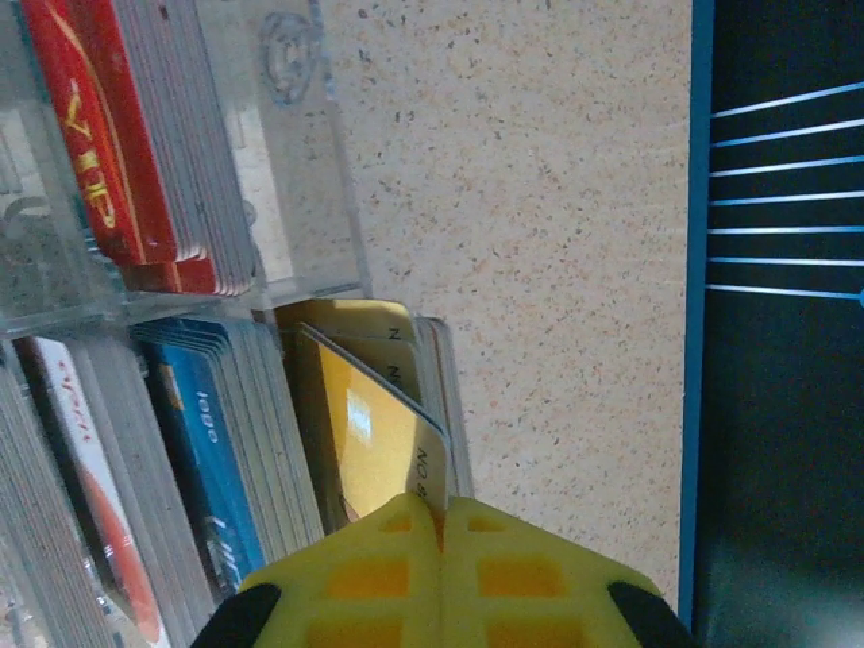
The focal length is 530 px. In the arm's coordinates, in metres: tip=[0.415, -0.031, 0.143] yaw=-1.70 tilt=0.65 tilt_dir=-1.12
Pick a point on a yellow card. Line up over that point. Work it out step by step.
Yellow card: pixel (388, 451)
Going straight down, the gripper lands at: (259, 386)
Error right in the image ~ -0.005 m (as if seen from straight overhead; perspective puts the point's pixel right of the landing spot)
Error up in the image ~ 0.012 m (as if seen from straight overhead; perspective puts the point's pixel below the landing spot)
Image right, in the arm's axes = (cos(yaw), sin(yaw)) = (cos(-1.70), sin(-1.70)) = (-0.129, -0.992)
Image up, in the arm's axes = (-sin(yaw), cos(yaw)) = (0.992, -0.129)
Move = error right * image right + error up * image up = -0.005 * (-0.129, -0.992) + 0.012 * (0.992, -0.129) = (0.013, 0.003) m
Target = tip + move = (0.415, -0.031) + (0.013, 0.003) = (0.428, -0.028) m
Length of the move = sqrt(0.013**2 + 0.003**2) = 0.013 m
Lined up already (within 0.02 m)? 0.013 < 0.02, so yes
